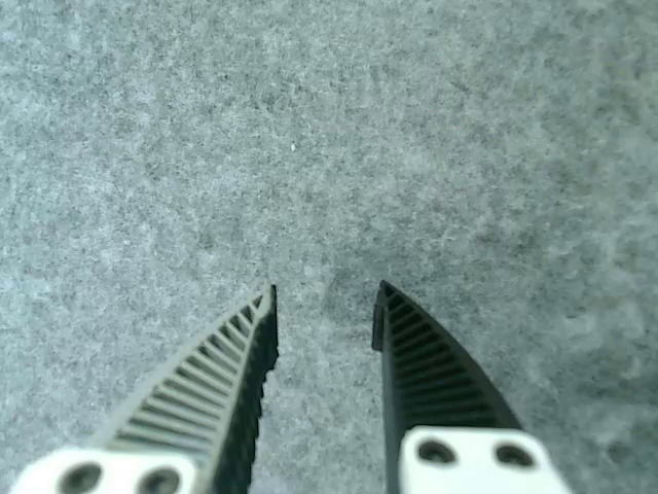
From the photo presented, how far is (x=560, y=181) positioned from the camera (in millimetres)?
144

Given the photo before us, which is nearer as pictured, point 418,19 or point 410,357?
point 410,357

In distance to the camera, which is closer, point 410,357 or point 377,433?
point 410,357

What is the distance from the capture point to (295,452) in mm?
157

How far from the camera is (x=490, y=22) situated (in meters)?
0.14

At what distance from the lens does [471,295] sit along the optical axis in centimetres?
14.8

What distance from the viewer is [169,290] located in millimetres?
164

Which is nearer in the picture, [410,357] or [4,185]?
[410,357]

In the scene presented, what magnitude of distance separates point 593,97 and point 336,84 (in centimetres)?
7.9

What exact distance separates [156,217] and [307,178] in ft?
0.18

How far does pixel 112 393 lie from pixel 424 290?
11.6cm

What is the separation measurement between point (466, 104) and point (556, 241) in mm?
51

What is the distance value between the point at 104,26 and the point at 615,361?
201 mm

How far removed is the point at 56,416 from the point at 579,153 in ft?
0.66

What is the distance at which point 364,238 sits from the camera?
0.499ft

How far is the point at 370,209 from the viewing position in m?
0.15

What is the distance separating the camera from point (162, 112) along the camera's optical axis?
16.3cm

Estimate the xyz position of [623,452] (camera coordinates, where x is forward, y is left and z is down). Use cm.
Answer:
(14.4, -9.2, 6.2)

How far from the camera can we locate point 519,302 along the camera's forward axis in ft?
0.48

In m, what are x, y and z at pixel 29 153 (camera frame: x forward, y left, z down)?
(0.170, 0.109, -0.036)

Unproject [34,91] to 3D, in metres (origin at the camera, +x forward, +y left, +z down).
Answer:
(0.169, 0.107, -0.059)
